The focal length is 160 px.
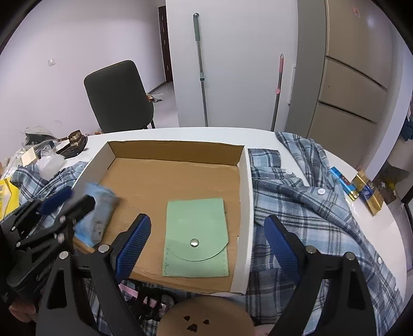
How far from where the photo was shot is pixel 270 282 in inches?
4.80

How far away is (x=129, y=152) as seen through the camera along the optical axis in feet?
0.84

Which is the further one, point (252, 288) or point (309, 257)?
point (252, 288)

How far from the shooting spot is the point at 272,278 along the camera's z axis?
0.411 ft

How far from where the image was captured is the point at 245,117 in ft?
4.14

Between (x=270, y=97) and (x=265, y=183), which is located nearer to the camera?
(x=265, y=183)

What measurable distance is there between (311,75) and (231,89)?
643 mm

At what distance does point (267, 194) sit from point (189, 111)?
1.28 meters

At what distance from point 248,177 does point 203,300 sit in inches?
5.44

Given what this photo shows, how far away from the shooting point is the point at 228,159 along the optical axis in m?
0.24

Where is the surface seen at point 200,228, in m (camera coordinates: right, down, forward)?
(-0.006, 0.063, 0.172)

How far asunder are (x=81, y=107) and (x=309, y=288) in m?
2.23

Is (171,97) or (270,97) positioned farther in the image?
(171,97)

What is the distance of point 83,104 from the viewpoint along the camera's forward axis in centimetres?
141.0

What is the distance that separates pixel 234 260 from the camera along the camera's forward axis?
14.8cm

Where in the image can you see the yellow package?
[8,196]

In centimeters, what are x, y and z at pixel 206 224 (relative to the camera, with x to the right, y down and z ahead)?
(0.1, 5.8, 17.5)

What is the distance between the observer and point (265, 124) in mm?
1269
